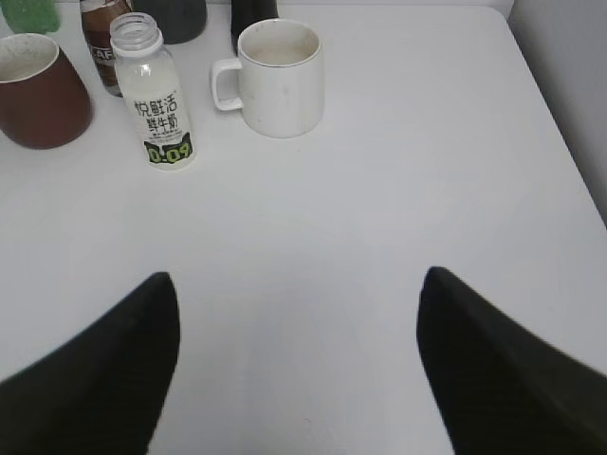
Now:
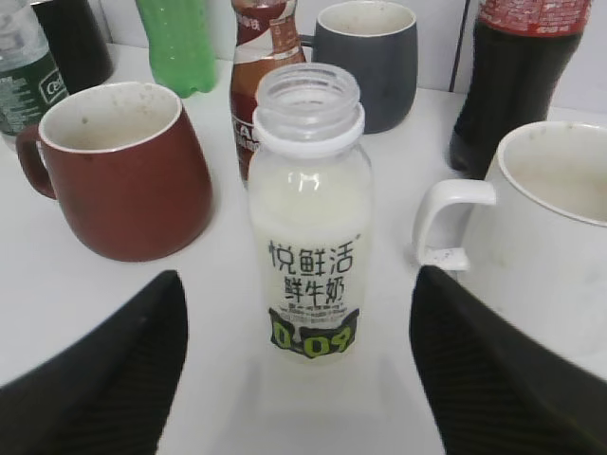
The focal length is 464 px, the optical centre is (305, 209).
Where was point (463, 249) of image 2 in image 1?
[239, 97]
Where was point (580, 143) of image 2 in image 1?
[280, 30]
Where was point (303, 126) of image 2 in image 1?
[135, 43]
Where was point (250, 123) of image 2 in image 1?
[104, 47]
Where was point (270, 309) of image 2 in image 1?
[144, 142]
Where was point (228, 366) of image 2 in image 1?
[131, 180]
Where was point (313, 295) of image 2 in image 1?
[163, 125]
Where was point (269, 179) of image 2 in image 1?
[126, 71]
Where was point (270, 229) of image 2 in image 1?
[133, 96]
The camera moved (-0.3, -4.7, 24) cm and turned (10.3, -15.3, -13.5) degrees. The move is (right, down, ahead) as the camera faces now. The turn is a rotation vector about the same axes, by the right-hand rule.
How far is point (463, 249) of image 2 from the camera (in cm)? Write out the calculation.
Match in image 1: (239, 97)
Lens distortion: small
Without the rotation = (239, 97) rotated by (-10.3, 15.3, 13.5) degrees = (381, 184)
Parallax in x = 381 - 463 = -82 px
Pixels from centre = 381 - 305 = 76 px
Depth = (focal length * move right - pixels from centre * move ahead) / parallax = (464 * (-0.3) - 76 * 24) / (-82) = (-139.2 - 1824) / (-82) = -1963.2 / (-82) = 23.9 cm
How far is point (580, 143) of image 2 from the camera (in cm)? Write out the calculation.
Match in image 1: (280, 30)
Lens distortion: small
Without the rotation = (280, 30) rotated by (-10.3, 15.3, 13.5) degrees = (435, 130)
Parallax in x = 435 - 580 = -145 px
Pixels from centre = 435 - 305 = 130 px
Depth = (focal length * move right - pixels from centre * move ahead) / parallax = (464 * (-0.3) - 130 * 24) / (-145) = (-139.2 - 3120) / (-145) = -3259.2 / (-145) = 22.5 cm
